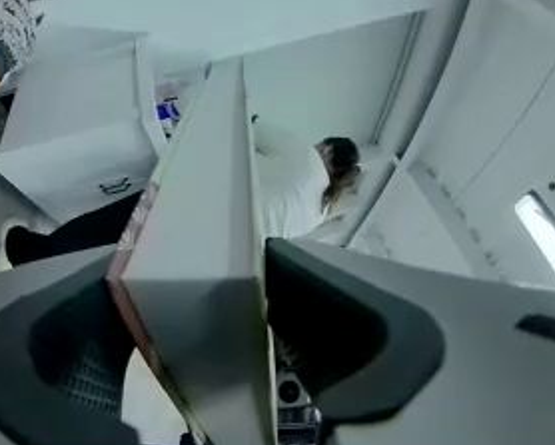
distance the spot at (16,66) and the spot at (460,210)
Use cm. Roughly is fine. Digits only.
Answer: 278
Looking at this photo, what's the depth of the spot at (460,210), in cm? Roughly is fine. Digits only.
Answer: 237
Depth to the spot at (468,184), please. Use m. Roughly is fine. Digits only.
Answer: 2.17
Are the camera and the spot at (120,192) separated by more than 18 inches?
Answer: Yes
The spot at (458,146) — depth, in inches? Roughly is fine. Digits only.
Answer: 82
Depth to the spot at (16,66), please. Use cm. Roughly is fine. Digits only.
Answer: 41
